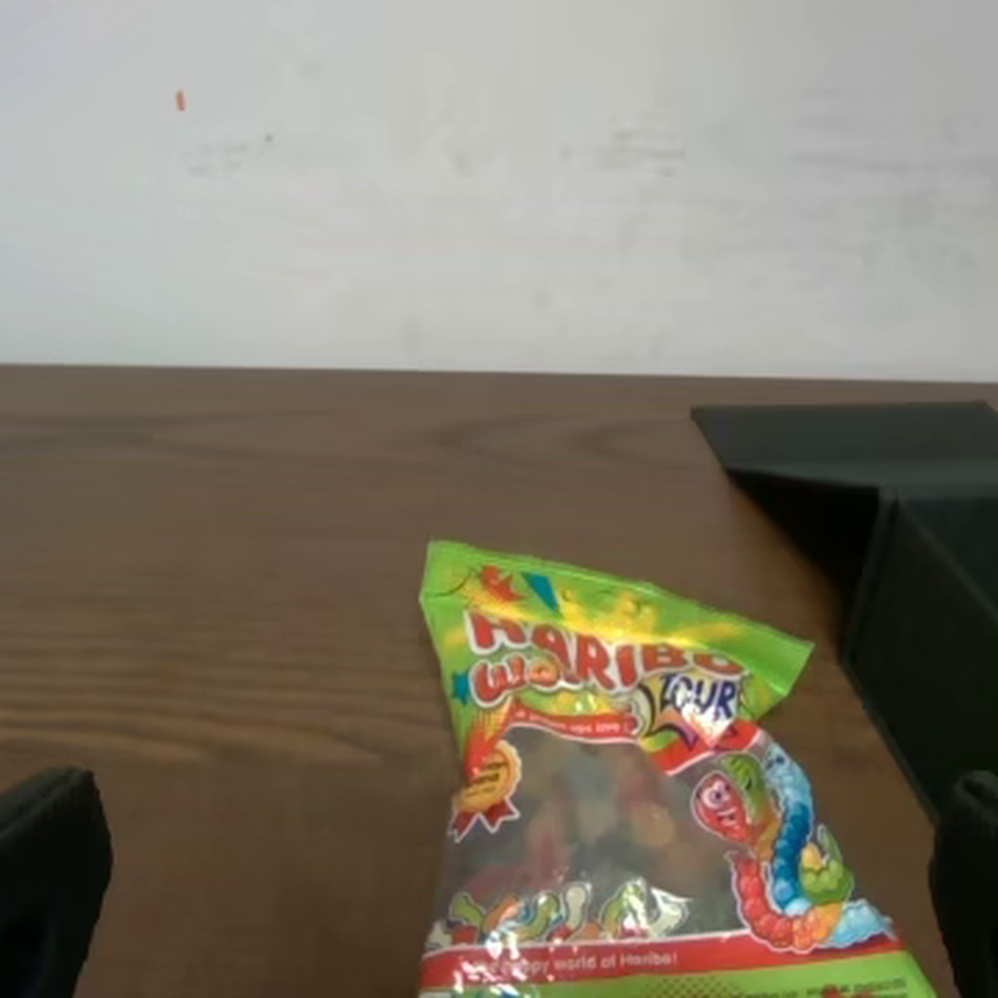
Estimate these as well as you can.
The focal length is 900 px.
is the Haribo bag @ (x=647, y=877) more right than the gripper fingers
yes
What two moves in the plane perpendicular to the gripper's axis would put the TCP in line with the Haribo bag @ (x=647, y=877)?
38 millimeters to the right / 133 millimeters down
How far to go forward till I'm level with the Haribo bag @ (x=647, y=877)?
108 millimeters
